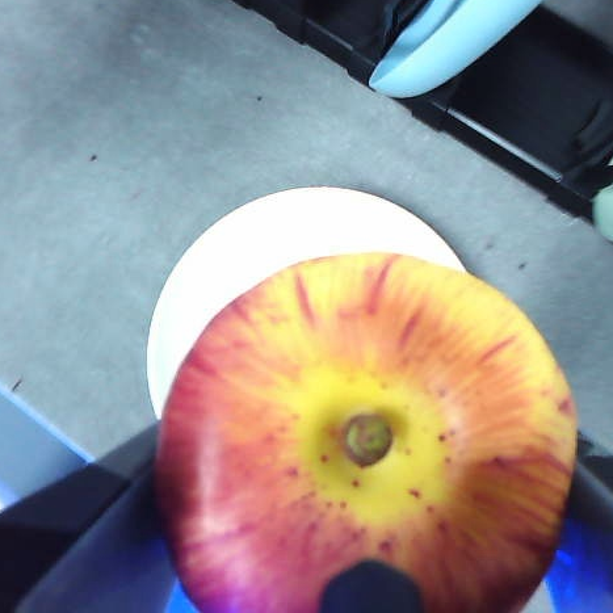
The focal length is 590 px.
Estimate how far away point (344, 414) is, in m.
0.09
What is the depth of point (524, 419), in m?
0.09
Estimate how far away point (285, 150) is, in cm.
41.0
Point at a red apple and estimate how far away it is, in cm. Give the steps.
Location: (366, 436)
Edge pixels: (162, 433), (575, 433)
Size in the image = 575 − 162 = 413 px
Physical size ≈ 6.5 cm
Depth = focal length × physical size / size in the image = 590 × 6.5 / 413 = 9.3 cm
